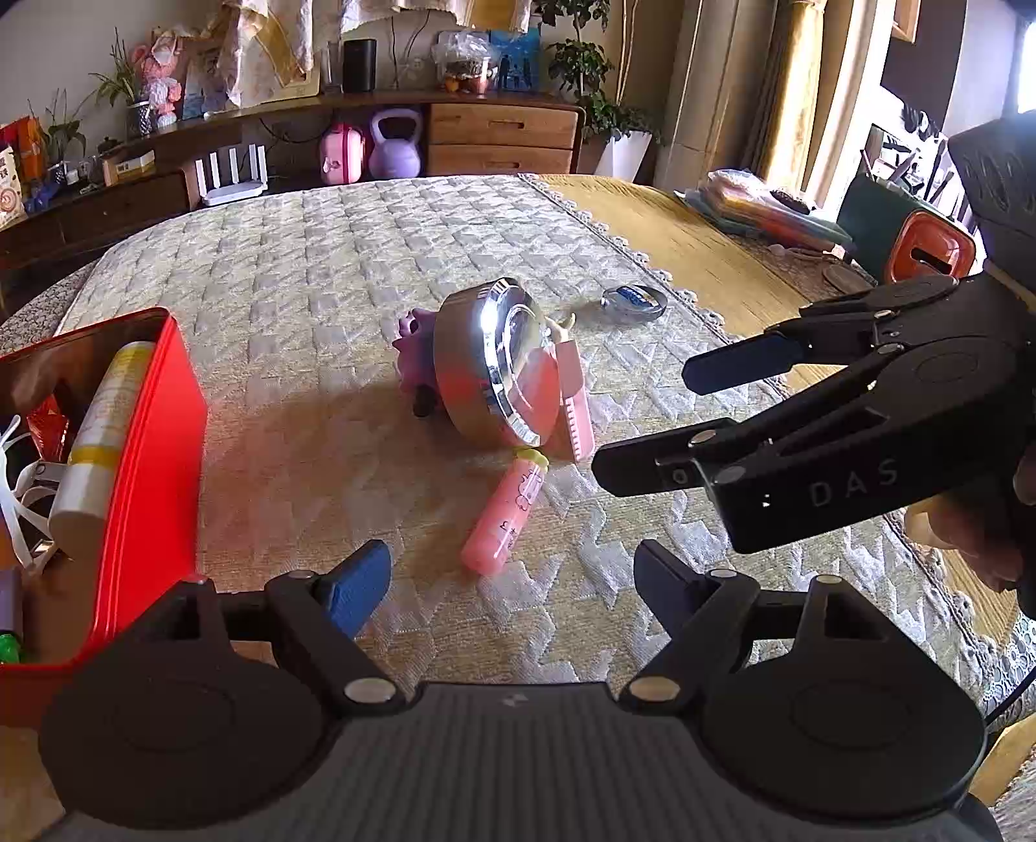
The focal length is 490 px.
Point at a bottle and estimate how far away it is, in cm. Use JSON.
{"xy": [502, 521], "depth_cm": 18.2}
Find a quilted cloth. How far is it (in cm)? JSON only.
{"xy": [285, 293], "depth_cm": 31.3}
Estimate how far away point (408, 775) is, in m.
0.04
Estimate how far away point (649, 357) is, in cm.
29.7
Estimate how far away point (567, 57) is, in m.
1.36
